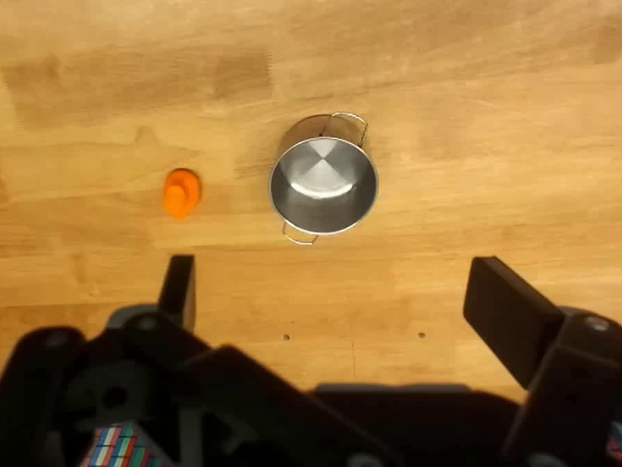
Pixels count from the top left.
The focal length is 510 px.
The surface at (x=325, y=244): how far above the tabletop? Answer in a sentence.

Its height is 0.000 m.

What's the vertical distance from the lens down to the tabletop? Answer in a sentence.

The camera is at 0.465 m.

